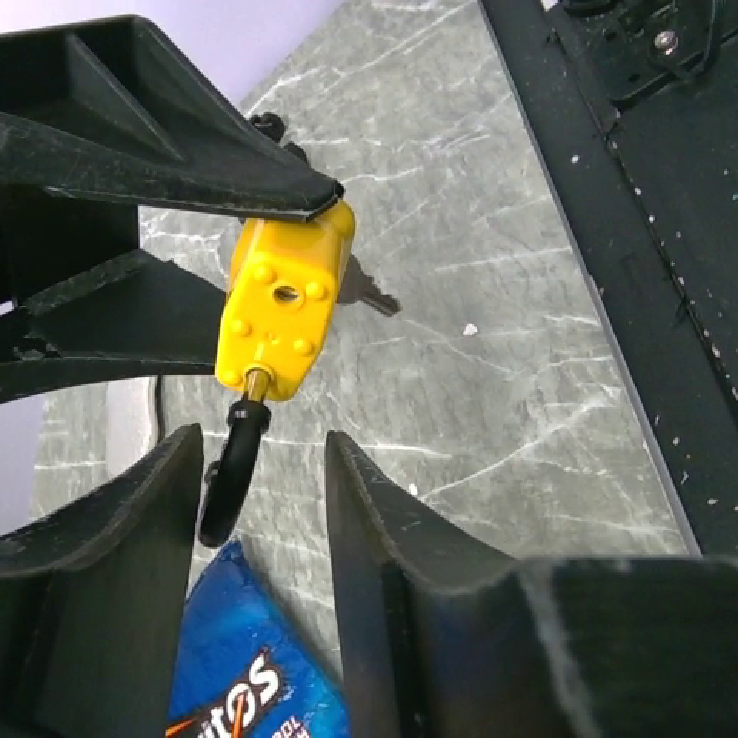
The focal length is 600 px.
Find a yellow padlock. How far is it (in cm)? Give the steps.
Pixel: (288, 265)
Edge pixels: (230, 280), (332, 307)
Apparent size = sqrt((332 - 230)^2 + (307 - 280)^2) = 106 px
Actual size: about 2.5 cm
Distance from the camera = focal length * actual size / apparent size = 600 * 2.5 / 106 = 14.2 cm
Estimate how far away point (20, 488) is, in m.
0.78
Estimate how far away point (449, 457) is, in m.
0.36
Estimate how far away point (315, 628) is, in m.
0.39
